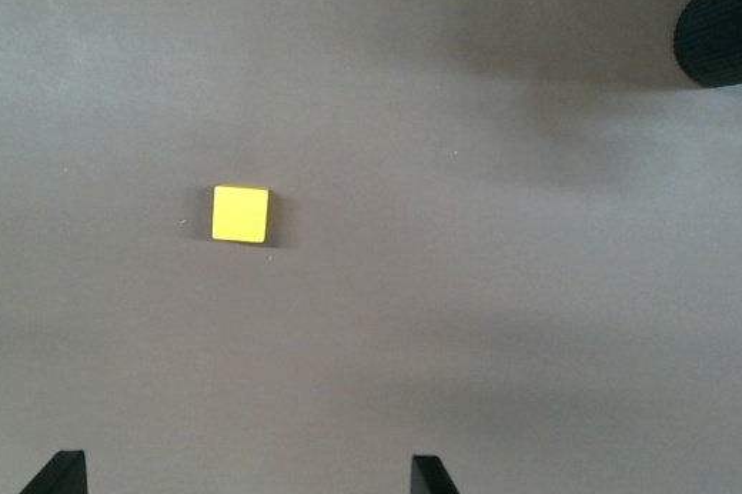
Q1. In image space from the wrist cam, does the gripper go up or down toward the block? Return JSON.
A1. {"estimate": "up"}

Q2. How far forward until the jaws are level with the block (cm)? Return JSON.
A2. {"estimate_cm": 37.1}

Q3. How far laterally do the gripper fingers have to travel to be aligned with the block (cm)? Return JSON. Count right as positive.
A3. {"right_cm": -3.3}

